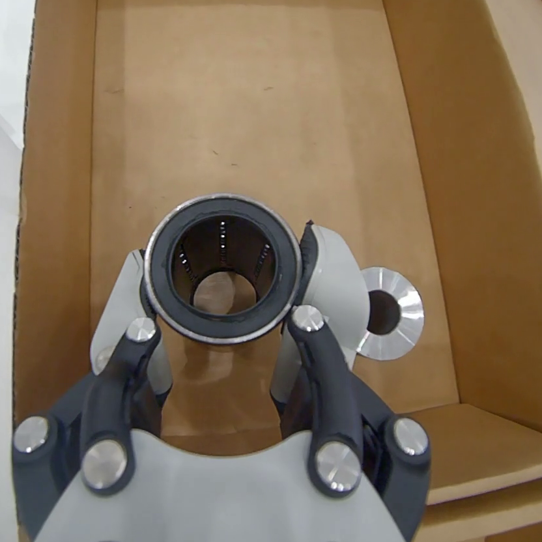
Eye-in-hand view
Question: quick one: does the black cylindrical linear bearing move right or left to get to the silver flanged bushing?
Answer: right

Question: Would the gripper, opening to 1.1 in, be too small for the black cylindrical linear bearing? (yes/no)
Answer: yes

